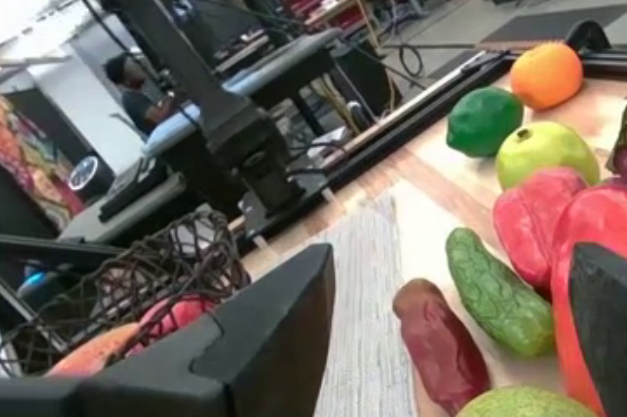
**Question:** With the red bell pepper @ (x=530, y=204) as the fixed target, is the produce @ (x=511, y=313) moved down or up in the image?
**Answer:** up

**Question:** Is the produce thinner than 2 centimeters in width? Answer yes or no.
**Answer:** no

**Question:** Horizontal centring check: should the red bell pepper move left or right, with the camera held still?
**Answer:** left

